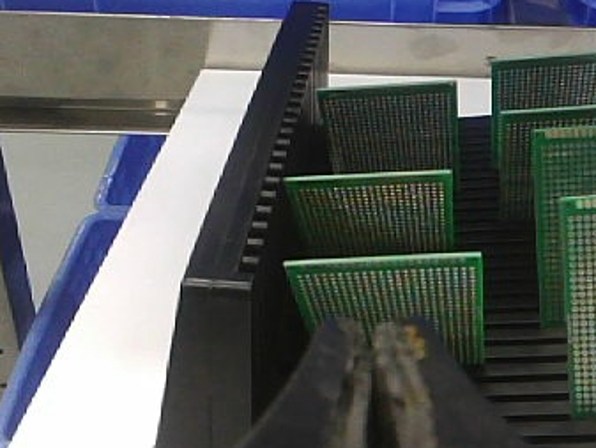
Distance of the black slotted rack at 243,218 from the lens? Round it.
From where the picture was taken, the black slotted rack at 243,218 is about 0.28 m away.
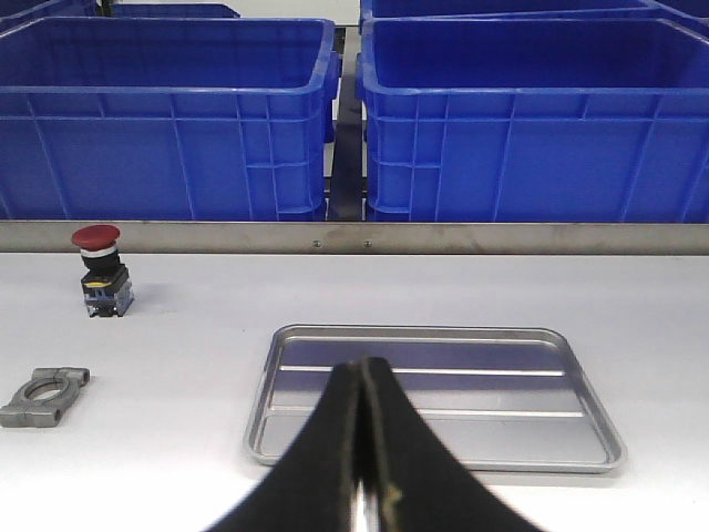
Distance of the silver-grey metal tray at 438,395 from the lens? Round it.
From where the picture was taken, the silver-grey metal tray at 438,395 is about 0.39 m away.
